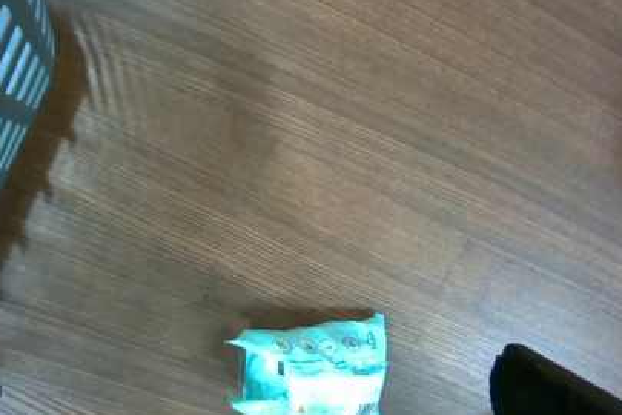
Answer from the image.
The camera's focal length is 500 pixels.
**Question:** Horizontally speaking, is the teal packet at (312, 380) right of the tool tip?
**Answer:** Yes

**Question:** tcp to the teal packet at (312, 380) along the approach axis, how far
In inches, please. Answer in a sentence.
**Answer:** I'd say 6.3 inches.

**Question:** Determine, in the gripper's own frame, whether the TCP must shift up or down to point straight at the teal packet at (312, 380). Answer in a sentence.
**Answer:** Shift down.

